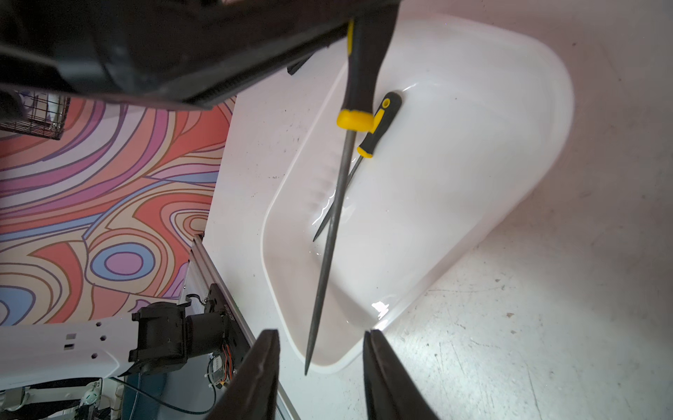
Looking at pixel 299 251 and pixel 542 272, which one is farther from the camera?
pixel 299 251

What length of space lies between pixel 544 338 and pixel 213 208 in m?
0.606

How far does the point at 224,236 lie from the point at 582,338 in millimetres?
528

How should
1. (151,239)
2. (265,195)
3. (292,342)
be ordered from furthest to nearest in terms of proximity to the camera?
(151,239)
(265,195)
(292,342)

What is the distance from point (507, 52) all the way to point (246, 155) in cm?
44.6

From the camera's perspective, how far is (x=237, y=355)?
1.258 feet

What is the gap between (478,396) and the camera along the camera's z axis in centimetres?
15.9

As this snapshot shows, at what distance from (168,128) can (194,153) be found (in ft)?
0.244

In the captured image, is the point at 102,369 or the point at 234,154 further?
the point at 234,154

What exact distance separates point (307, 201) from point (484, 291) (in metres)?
0.184

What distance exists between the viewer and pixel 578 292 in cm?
13.3

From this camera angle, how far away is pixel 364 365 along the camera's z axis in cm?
9.5

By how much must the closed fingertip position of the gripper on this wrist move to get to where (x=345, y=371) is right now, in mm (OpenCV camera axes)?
(21, 104, 146)

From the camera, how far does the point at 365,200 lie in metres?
0.249

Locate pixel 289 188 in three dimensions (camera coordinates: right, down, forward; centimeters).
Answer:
(-3.9, -2.1, 25.3)

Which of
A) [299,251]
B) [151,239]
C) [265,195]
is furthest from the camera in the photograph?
[151,239]

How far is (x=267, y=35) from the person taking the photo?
6.5 centimetres

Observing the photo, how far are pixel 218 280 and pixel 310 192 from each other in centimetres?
35.4

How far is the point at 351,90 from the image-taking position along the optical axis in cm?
8.9

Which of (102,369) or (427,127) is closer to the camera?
(427,127)

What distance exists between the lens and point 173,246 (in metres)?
0.642

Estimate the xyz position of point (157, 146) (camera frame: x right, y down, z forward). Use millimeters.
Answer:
(-394, -138, 553)

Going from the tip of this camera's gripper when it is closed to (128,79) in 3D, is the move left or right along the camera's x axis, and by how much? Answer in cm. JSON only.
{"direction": "left", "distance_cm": 4.5}

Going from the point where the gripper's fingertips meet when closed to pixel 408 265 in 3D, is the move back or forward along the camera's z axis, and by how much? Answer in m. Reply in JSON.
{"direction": "forward", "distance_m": 0.110}

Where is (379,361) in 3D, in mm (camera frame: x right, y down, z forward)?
(17, 44, 74)

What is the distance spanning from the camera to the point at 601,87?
13.7 centimetres

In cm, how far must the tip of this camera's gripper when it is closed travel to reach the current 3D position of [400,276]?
13.2
